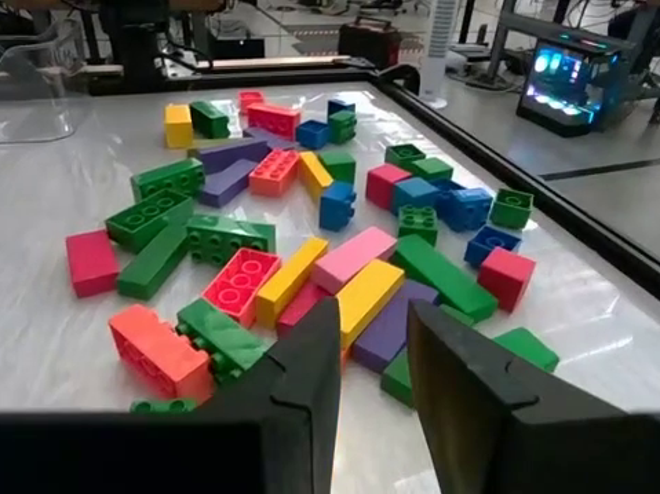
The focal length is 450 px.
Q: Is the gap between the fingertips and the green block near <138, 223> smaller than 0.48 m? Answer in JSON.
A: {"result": true}
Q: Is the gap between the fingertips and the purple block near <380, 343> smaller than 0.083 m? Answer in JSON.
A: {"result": false}
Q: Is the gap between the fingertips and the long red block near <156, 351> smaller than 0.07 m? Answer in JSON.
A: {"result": false}
